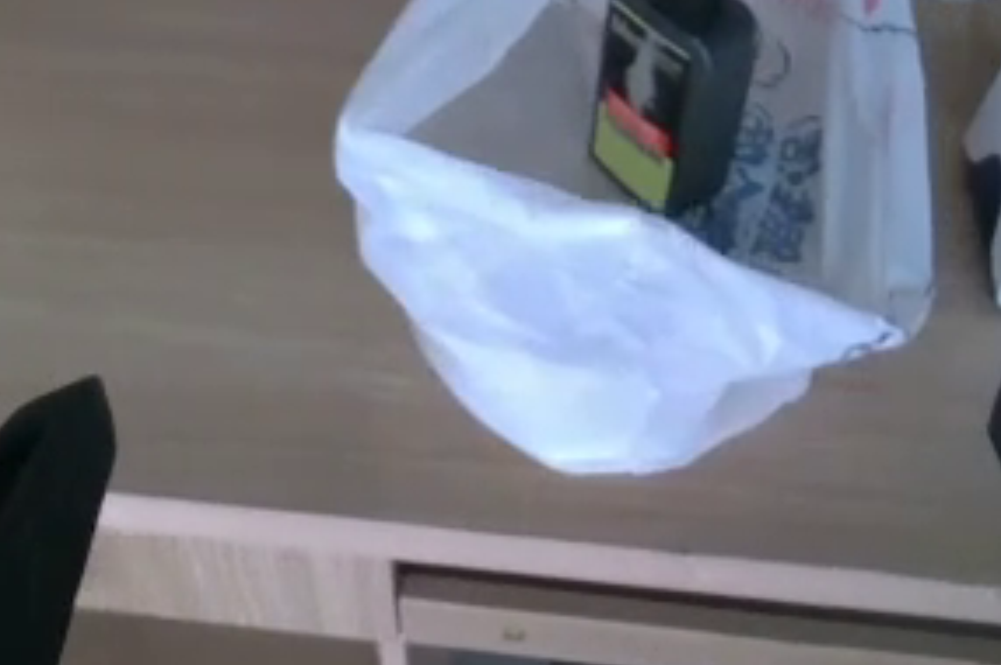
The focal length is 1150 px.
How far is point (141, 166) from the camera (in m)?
0.553
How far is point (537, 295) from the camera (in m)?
0.380
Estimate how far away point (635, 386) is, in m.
0.395
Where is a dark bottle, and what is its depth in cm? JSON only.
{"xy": [677, 22], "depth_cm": 45.9}
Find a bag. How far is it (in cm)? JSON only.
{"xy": [624, 330], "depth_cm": 38.8}
